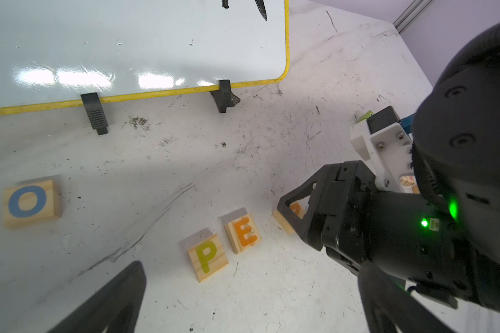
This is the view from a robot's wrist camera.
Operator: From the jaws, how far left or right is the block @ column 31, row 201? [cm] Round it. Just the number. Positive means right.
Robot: -18
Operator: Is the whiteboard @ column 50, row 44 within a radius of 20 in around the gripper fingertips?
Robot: yes
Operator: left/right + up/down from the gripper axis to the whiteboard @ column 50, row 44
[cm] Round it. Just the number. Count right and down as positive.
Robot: (-18, -8)
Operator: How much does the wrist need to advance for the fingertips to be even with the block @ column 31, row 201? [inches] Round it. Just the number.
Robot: 3
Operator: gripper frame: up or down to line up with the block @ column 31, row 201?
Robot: down
